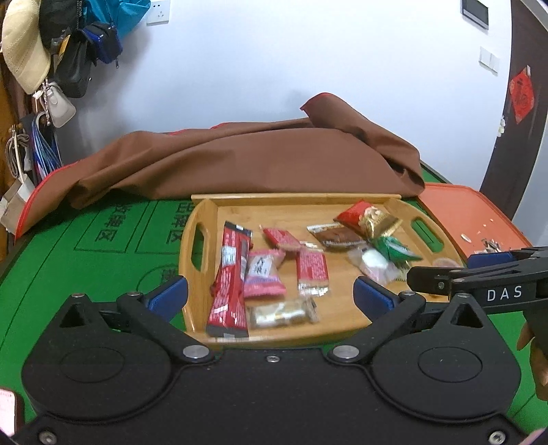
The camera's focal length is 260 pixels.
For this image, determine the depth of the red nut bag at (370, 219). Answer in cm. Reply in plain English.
Roughly 33.8 cm.
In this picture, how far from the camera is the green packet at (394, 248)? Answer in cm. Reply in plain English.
27.8 cm or so.
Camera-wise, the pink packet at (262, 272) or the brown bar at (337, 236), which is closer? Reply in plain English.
Pretty sure it's the pink packet.
